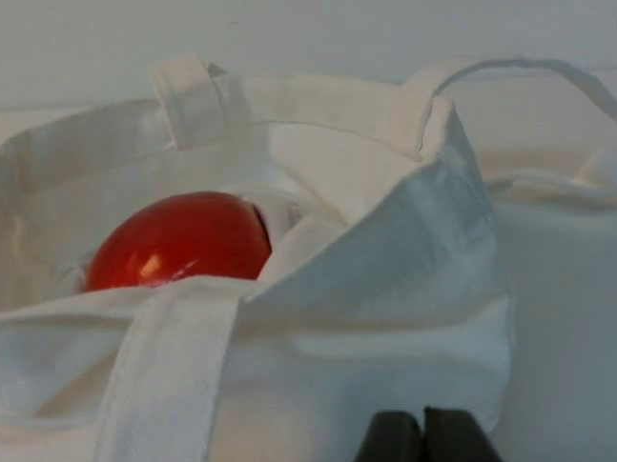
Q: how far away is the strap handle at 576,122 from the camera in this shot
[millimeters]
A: 502
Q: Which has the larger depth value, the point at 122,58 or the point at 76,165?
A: point at 122,58
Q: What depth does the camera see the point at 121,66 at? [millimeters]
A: 594
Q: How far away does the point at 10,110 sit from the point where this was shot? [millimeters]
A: 632
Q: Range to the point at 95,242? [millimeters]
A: 385
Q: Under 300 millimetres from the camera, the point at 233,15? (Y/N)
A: N
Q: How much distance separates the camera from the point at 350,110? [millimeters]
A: 367
